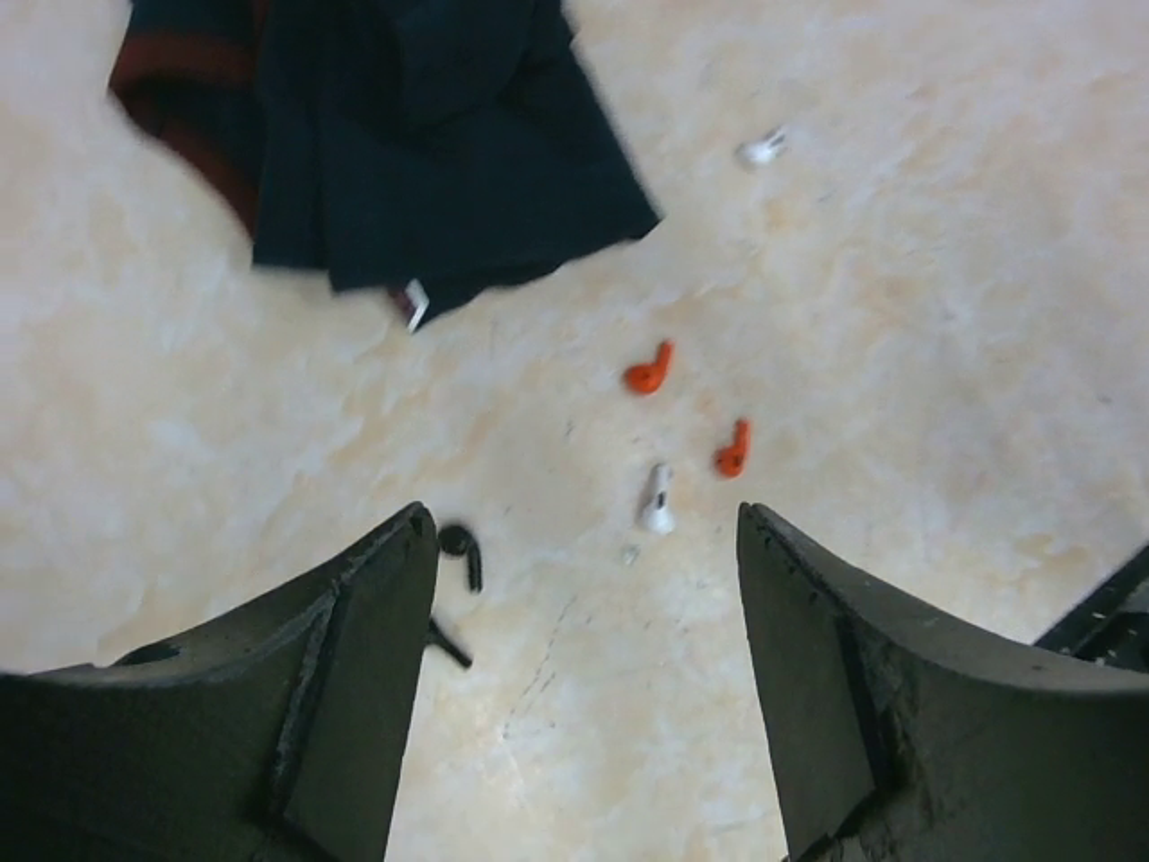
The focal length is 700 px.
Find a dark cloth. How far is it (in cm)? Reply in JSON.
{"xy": [433, 146], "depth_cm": 28.5}
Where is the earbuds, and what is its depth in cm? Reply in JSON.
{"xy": [659, 501], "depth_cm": 33.0}
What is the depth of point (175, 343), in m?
0.293
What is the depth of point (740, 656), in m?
0.341
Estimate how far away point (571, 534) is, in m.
0.327
